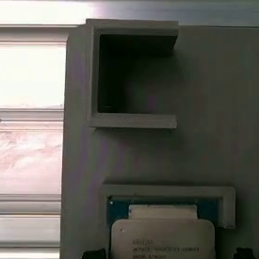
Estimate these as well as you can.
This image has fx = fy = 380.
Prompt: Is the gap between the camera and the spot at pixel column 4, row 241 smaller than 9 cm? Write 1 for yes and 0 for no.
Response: 0

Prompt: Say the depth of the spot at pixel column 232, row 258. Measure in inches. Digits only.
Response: 6.5

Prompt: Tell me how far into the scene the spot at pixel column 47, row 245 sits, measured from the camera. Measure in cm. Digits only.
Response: 17.8

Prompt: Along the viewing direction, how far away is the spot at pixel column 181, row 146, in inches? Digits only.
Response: 6.7

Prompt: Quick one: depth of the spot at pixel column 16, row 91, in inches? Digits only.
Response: 7.0

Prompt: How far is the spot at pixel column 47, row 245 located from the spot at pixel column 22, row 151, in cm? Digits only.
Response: 4.5

